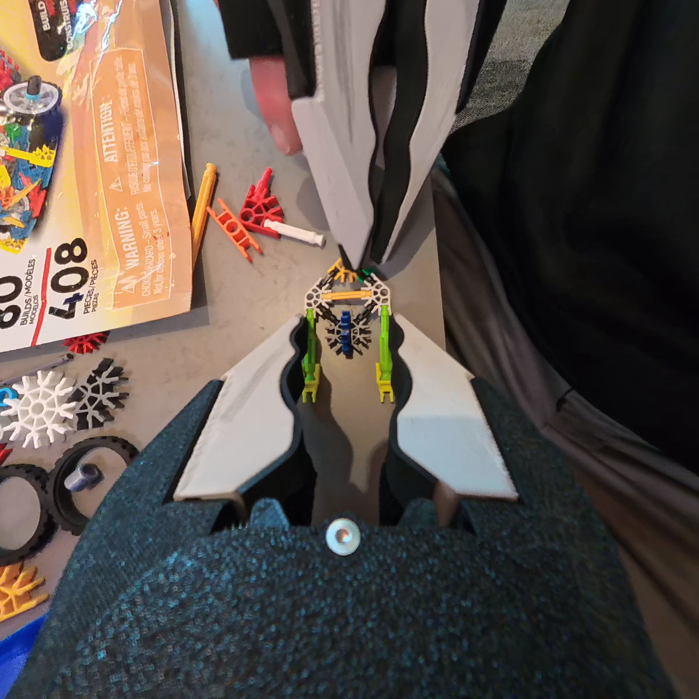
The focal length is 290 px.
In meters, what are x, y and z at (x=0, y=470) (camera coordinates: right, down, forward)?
(-0.169, 0.059, 0.142)

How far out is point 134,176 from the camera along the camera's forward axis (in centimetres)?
15.8

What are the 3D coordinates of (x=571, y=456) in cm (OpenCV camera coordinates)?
(15.8, 7.6, 20.9)

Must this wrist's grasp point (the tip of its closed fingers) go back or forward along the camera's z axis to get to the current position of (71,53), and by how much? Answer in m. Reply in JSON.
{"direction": "forward", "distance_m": 0.020}

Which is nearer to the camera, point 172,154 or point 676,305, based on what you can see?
point 676,305

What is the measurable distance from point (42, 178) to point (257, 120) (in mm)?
129

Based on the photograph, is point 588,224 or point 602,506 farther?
point 602,506

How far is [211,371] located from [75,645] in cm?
11.8

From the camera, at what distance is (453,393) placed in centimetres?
8.7

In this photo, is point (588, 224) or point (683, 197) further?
point (588, 224)

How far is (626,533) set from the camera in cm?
20.1

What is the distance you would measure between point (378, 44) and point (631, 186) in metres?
0.12

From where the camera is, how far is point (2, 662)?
86 millimetres

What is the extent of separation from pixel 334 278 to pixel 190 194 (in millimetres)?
94

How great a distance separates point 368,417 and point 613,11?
20.8 cm

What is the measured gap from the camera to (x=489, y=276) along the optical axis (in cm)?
22.0

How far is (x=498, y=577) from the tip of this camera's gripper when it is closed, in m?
0.12

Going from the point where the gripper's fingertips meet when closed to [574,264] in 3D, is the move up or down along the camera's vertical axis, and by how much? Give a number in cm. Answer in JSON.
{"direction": "up", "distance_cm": 2.9}

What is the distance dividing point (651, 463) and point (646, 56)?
0.23 m

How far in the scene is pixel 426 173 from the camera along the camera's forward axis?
0.12 meters

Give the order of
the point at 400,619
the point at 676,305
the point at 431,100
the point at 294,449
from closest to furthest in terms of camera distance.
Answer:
the point at 400,619
the point at 294,449
the point at 431,100
the point at 676,305

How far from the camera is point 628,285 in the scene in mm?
139

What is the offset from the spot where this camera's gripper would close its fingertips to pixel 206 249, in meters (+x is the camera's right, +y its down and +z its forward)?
(-0.080, -0.040, 0.011)

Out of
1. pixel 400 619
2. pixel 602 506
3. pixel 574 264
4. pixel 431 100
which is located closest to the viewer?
pixel 400 619

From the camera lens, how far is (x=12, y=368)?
0.16 metres

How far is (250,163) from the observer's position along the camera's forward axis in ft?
0.55

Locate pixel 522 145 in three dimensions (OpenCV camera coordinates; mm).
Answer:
(95, -112, 161)
